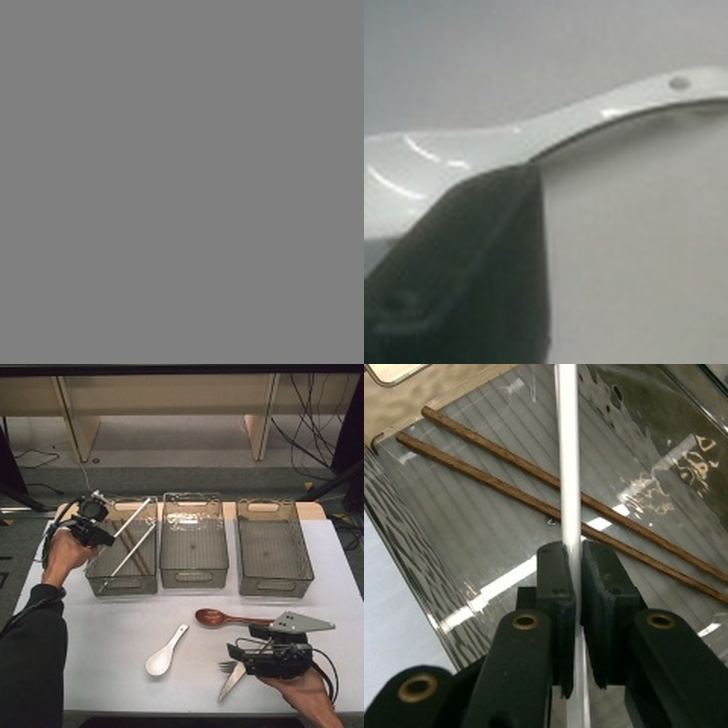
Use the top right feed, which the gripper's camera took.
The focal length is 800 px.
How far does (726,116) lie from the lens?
23.6cm

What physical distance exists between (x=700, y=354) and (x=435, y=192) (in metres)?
0.10

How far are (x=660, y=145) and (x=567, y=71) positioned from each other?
0.176ft

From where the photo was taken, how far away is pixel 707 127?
0.24m

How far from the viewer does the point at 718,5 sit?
0.882 ft

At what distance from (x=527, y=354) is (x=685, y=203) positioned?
13.3cm

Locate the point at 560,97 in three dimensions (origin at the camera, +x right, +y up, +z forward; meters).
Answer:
(0.006, 0.028, 0.269)

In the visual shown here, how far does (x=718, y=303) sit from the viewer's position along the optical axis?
19.7cm

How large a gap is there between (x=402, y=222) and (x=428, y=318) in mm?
175

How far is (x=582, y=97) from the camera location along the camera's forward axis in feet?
0.87

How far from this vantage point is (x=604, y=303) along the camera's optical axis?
8.32 inches

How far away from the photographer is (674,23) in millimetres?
272

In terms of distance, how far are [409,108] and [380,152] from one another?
4.2 cm

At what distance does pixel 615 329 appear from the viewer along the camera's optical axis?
0.20m

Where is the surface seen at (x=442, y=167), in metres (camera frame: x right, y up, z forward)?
(-0.029, 0.005, 0.252)

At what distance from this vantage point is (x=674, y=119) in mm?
243

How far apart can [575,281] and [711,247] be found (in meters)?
0.04

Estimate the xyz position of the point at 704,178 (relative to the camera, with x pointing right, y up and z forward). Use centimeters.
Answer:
(4.5, 0.1, 22.5)
